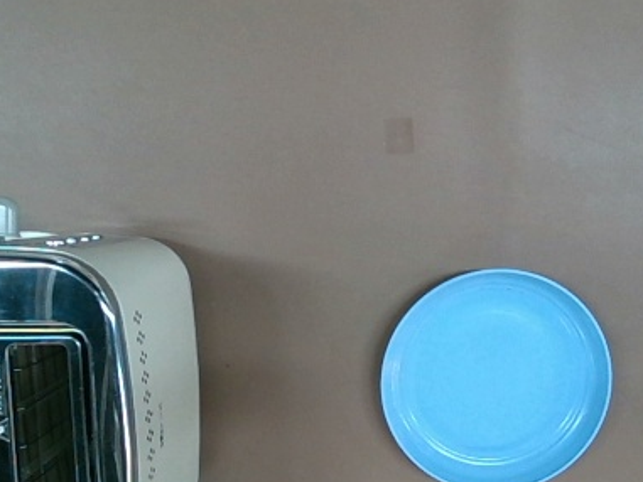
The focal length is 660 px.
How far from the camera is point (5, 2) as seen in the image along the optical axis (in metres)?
0.564

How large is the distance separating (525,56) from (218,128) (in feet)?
0.861

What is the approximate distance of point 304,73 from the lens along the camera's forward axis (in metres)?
0.554

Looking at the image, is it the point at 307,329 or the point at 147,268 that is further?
the point at 307,329

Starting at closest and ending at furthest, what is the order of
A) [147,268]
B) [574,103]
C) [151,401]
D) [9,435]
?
[9,435] → [151,401] → [147,268] → [574,103]

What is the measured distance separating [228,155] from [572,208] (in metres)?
0.296

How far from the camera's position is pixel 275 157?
0.560 metres

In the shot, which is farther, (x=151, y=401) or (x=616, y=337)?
(x=616, y=337)

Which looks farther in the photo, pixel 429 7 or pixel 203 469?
pixel 203 469

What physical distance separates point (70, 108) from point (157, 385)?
10.11 inches

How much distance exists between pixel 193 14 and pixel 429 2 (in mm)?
193

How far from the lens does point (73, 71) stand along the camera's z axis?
56.5 centimetres

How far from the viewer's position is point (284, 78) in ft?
1.822

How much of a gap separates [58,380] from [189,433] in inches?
5.00

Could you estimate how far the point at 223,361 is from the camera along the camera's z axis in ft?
1.884

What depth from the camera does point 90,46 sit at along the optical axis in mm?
563

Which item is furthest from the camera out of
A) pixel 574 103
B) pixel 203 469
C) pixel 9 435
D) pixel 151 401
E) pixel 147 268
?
pixel 203 469

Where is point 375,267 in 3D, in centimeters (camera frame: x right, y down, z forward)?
(4.7, 2.3, 56.2)

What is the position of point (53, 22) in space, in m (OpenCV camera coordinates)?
(-0.217, -0.177, 0.563)

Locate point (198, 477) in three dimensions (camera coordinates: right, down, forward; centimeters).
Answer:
(-10.5, 20.2, 55.3)

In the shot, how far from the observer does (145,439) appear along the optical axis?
1.377 ft

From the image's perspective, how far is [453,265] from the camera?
1.830 ft

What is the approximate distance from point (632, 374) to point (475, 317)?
15.4 centimetres
